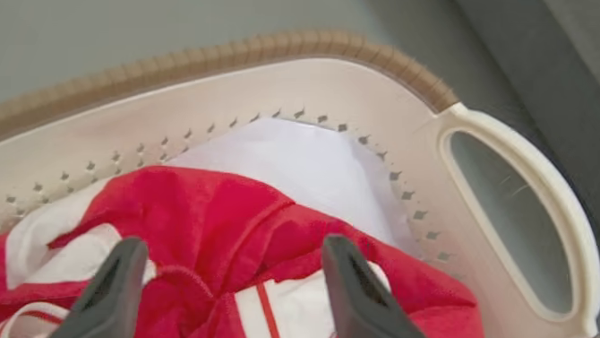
> Quick one: depth of the spot at pixel (123, 20)? [cm] Just the number.
34.7
> the camera and the spot at pixel (303, 181) less than 56 centimetres apart?
yes
> depth of the spot at pixel (169, 211)
[cm] Just the number.
20.3
> 32 centimetres: is the spot at pixel (46, 211) farther than that from the camera?
no
